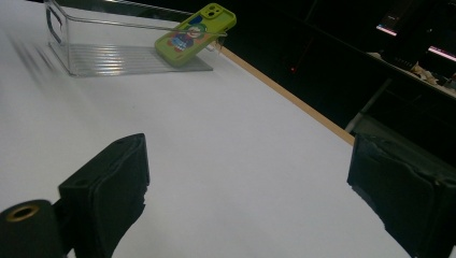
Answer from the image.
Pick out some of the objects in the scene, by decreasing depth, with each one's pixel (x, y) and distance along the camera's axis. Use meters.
- computer monitor: [417, 28], 0.981 m
- green phone case: [177, 47], 0.392 m
- clear plastic bin: [95, 38], 0.285 m

